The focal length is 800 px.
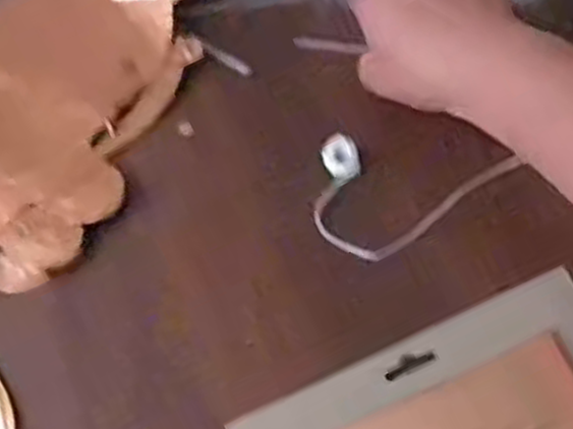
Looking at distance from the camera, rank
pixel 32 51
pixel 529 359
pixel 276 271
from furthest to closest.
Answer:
pixel 32 51
pixel 276 271
pixel 529 359

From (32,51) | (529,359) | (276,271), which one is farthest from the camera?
(32,51)

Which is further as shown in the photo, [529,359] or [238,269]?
[238,269]

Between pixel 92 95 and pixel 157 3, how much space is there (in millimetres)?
69

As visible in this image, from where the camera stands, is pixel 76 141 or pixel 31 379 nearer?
pixel 31 379

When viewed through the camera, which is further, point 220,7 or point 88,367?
point 220,7

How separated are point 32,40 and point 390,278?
0.830 ft

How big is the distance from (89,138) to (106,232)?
5.6 cm

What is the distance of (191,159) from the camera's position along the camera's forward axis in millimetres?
469

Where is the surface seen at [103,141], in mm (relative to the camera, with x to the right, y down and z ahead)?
(-102, -40, 469)

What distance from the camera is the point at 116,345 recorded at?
42.1 centimetres

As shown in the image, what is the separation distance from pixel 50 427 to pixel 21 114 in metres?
0.180

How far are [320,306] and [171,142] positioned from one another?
13.0 centimetres

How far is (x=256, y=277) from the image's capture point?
17.21 inches

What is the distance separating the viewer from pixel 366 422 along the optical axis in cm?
39.0

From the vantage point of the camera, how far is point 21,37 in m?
0.499

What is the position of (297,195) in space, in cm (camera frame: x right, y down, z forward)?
(0.7, -1.0, 45.5)

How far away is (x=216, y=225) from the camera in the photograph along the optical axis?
451 mm

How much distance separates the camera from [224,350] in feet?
1.373

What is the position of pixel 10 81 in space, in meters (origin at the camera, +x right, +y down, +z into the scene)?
(-0.157, -0.075, 0.486)

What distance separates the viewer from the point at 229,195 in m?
0.458

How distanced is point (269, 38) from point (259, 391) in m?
0.215

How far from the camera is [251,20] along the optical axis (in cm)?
49.9
